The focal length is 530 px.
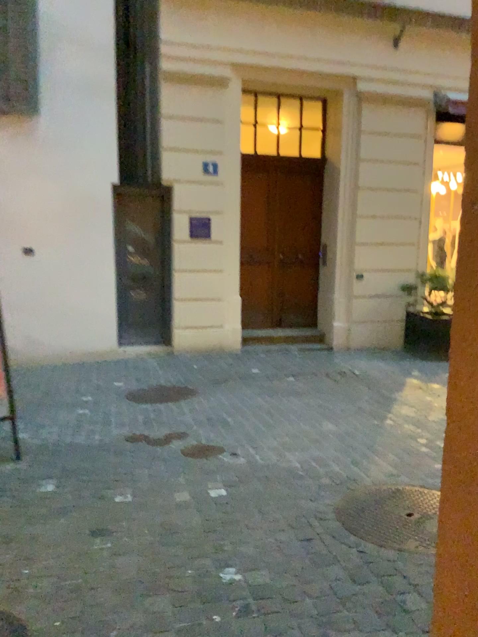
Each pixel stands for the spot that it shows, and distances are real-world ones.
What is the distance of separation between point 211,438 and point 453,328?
299 cm

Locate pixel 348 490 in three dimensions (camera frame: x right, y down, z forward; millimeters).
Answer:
(597, 965, 2850)

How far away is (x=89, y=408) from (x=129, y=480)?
1.67 meters

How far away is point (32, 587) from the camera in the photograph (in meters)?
2.03

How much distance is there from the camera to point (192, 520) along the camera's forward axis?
8.34ft

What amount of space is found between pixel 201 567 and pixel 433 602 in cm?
134

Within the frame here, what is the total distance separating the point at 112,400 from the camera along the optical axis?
15.6 feet

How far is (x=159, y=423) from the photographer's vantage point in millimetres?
4098

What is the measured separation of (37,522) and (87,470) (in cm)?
65

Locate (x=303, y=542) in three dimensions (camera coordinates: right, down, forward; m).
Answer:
(0.29, 1.02, 2.33)

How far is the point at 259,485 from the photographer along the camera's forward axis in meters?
2.93

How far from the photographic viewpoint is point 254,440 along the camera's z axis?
145 inches

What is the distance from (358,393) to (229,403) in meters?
1.25

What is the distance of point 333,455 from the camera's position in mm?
3359

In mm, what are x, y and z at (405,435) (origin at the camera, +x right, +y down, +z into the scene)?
(1180, 872, 3711)

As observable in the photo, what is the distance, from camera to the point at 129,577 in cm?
208

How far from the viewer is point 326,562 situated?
217 cm
